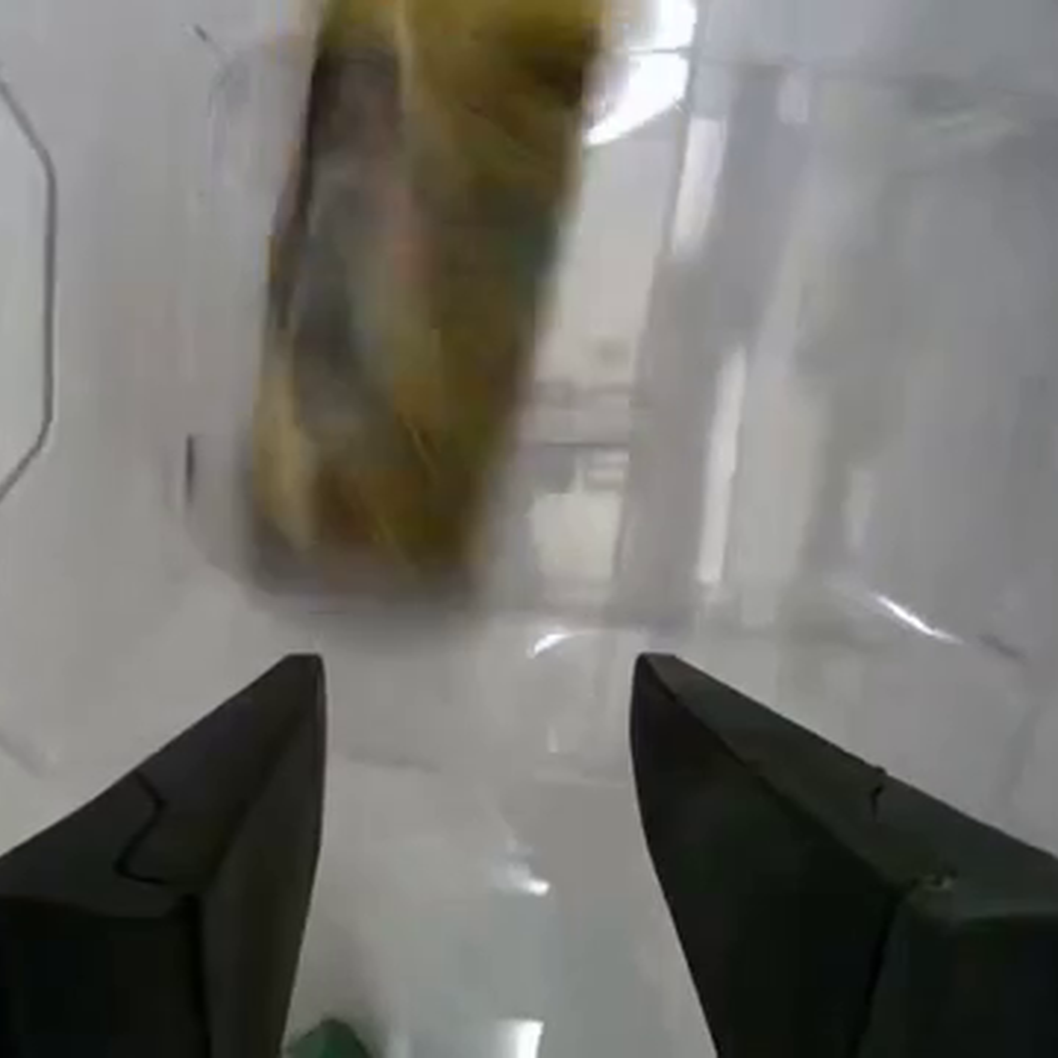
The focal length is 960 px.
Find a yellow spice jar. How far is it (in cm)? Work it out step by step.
Position in the image: (409, 295)
Endpoints: (271, 242), (544, 301)
Span in the image = sqrt((544 - 271)**2 + (301 - 242)**2) = 279 px
Physical span ~ 7.2 cm
Distance = focal length * physical span / span in the image = 960 * 7.2 / 279 = 24.8 cm
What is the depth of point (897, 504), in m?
0.249
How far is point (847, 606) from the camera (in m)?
0.256
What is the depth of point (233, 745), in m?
0.080
